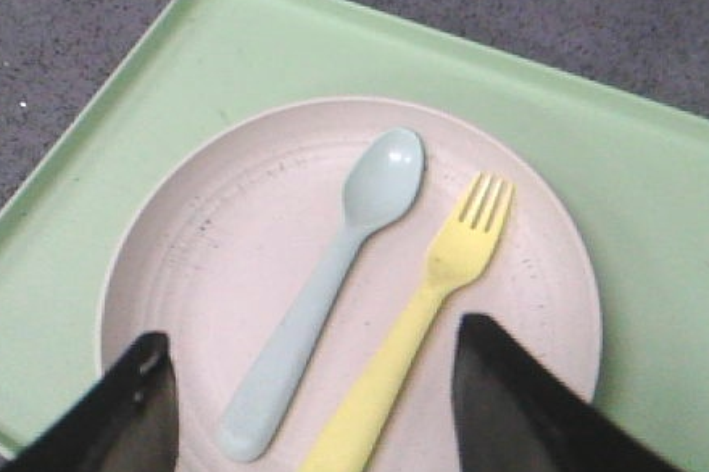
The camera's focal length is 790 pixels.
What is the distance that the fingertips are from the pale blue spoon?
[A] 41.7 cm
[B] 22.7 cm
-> [B] 22.7 cm
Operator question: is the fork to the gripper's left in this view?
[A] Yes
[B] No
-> [B] No
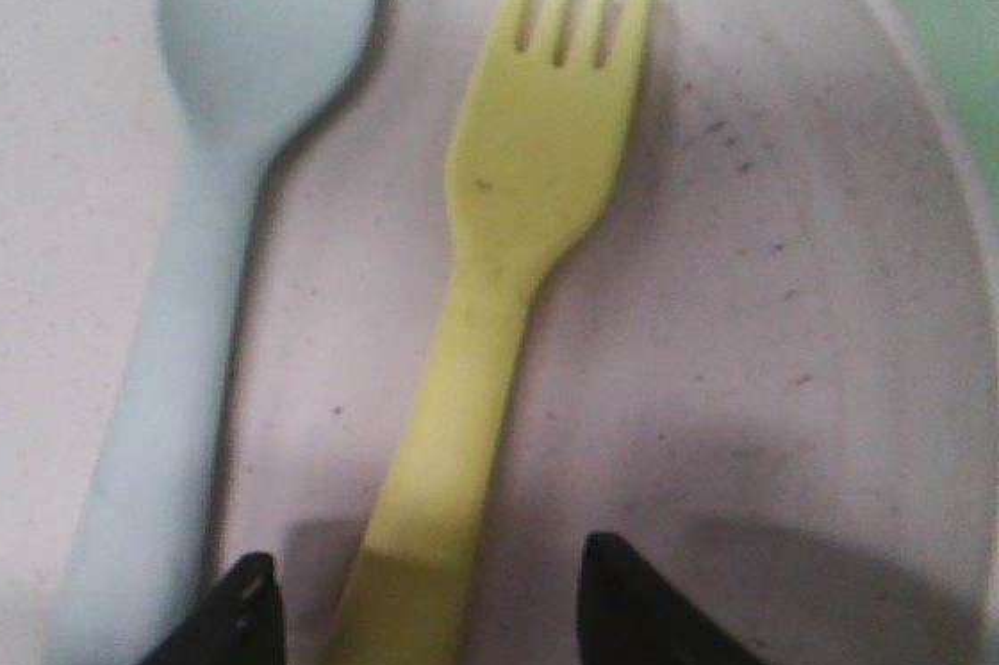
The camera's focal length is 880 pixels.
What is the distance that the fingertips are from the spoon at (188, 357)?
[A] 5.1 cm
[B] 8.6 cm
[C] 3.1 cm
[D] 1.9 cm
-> [A] 5.1 cm
